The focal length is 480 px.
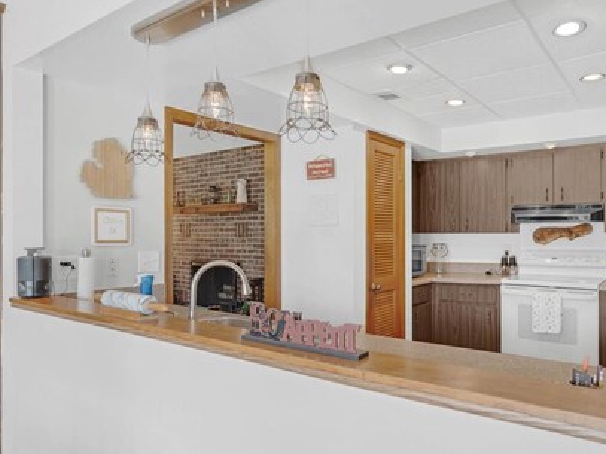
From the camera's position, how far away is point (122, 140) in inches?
119

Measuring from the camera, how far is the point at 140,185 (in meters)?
3.10

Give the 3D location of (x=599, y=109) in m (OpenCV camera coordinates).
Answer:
(2.47, -0.98, 3.81)

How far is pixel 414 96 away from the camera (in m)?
3.58

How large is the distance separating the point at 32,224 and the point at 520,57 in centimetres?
281

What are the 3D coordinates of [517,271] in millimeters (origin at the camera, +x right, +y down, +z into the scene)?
(2293, 477, 4928)

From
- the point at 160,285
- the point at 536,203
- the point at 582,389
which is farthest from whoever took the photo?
the point at 536,203

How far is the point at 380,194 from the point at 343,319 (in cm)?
106

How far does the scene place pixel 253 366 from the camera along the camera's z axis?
1505 mm

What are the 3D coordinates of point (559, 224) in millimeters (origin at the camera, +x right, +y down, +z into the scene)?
(2584, -31, 4617)

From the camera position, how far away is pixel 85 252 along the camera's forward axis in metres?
2.57

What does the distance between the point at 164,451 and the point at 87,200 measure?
1590 mm

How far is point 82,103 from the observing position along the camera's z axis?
285 cm

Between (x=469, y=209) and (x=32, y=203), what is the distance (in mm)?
3920

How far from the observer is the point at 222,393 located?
1.60 m

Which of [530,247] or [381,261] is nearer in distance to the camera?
[381,261]

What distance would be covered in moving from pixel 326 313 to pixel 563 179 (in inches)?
103

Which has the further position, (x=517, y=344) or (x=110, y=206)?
(x=517, y=344)

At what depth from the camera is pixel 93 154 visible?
2885mm

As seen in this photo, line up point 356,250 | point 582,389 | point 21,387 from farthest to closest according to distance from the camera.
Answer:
point 356,250
point 21,387
point 582,389

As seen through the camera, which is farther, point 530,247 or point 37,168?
point 530,247

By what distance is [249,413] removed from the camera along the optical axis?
1512 millimetres

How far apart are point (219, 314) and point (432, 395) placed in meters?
1.43
